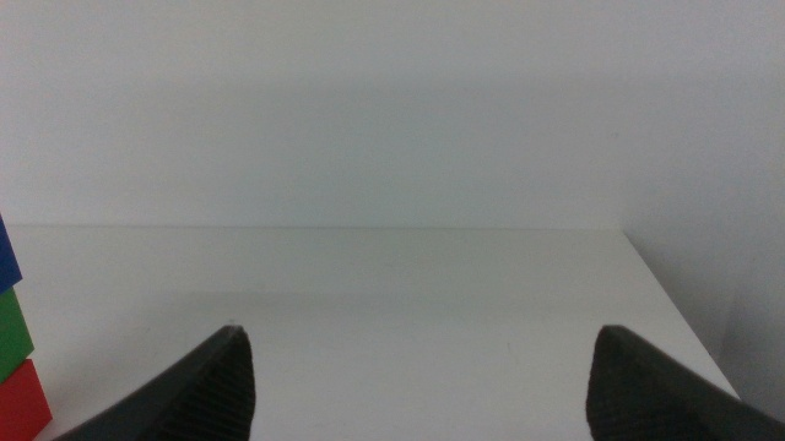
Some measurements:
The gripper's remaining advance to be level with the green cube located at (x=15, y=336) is 20.8 centimeters.
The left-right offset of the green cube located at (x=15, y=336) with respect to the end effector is 25.0 centimeters to the left.
